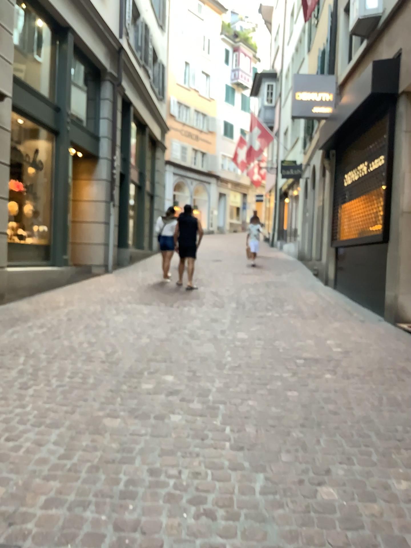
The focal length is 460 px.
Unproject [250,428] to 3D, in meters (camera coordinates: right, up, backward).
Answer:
(0.28, -0.99, -2.85)

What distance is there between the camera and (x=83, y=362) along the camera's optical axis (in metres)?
4.06

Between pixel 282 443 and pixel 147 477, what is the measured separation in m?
0.83

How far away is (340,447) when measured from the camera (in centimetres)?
262

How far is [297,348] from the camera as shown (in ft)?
15.1

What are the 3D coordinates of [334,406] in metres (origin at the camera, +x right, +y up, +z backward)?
(0.90, -0.96, -3.20)

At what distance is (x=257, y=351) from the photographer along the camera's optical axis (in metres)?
4.51

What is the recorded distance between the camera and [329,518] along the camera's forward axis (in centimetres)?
201

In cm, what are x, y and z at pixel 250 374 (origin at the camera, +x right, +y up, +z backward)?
(38, -89, -385)

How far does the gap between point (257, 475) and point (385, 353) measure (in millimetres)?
2654

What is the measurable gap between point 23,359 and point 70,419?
1374mm

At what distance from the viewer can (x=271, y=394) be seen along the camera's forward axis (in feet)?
11.2

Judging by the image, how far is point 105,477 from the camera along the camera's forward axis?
7.46 feet

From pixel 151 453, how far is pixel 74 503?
530 millimetres

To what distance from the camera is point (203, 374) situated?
383cm

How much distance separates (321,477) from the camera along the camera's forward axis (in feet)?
7.58
